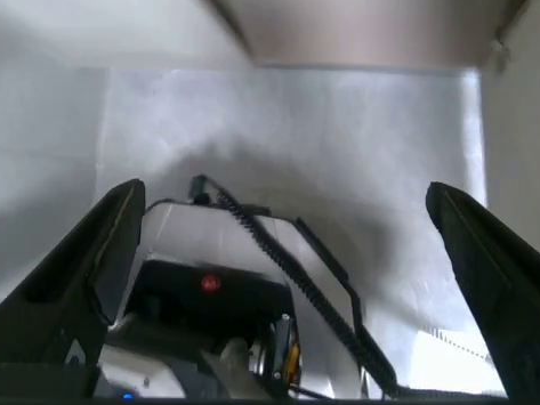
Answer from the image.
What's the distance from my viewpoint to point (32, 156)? 742 millimeters.
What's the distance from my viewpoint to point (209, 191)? 618 millimeters.
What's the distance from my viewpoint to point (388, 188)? 725 millimeters.
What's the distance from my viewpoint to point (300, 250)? 535 millimeters.
